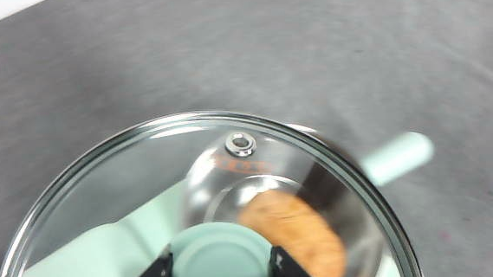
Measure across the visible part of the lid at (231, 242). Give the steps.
True size ≈ 15.1 cm
Endpoints: (13, 242), (408, 242)
Apparent size = 408 − 13 = 395 px
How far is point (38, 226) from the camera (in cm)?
15.2
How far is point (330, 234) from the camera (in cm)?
16.8
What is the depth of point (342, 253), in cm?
16.5
